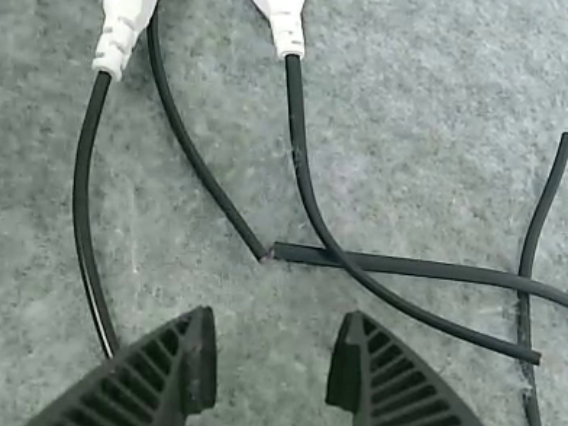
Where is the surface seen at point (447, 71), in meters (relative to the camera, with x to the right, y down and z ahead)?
(0.059, -0.051, 0.239)

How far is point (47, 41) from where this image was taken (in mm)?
185

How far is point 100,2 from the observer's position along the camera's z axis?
19.6 cm

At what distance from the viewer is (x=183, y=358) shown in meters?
0.116

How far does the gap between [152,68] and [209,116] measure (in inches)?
0.84

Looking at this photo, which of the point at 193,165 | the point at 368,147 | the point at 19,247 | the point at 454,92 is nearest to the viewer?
the point at 19,247

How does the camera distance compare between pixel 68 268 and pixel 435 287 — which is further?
pixel 435 287

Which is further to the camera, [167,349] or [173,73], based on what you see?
[173,73]

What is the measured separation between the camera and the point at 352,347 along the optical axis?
123 mm

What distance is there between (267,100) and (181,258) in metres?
0.061

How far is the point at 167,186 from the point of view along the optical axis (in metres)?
0.180

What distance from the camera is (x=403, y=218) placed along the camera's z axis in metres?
0.206

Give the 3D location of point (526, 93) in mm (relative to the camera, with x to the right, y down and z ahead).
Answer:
(91, -45, 249)

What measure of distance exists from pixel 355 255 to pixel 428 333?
0.031 meters

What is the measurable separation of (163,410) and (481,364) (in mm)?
122

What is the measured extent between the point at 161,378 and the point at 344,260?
0.086 m

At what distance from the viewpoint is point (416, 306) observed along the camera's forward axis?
0.190m

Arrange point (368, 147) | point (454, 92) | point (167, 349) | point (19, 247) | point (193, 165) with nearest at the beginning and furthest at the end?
point (167, 349)
point (19, 247)
point (193, 165)
point (368, 147)
point (454, 92)

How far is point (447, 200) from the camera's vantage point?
215 mm

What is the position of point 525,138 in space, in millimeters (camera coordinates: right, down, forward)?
(88, -27, 240)

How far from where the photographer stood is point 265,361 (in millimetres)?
171

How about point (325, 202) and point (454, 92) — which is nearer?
point (325, 202)

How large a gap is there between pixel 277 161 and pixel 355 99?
4.0 cm
